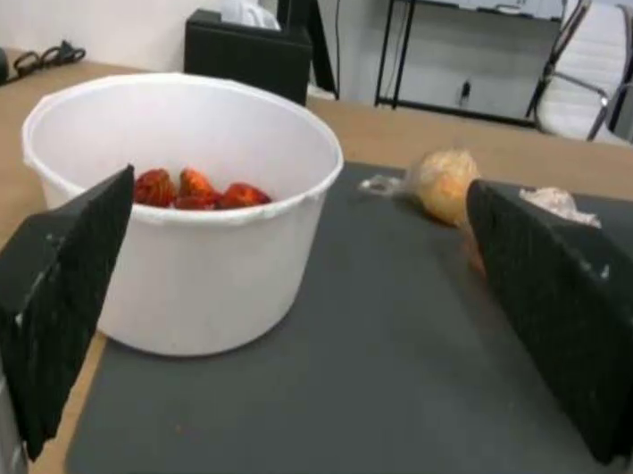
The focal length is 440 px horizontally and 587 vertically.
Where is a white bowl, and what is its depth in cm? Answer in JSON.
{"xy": [204, 280], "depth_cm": 25.3}
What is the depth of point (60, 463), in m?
0.22
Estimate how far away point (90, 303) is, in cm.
10.1
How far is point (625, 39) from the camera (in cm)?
239.4
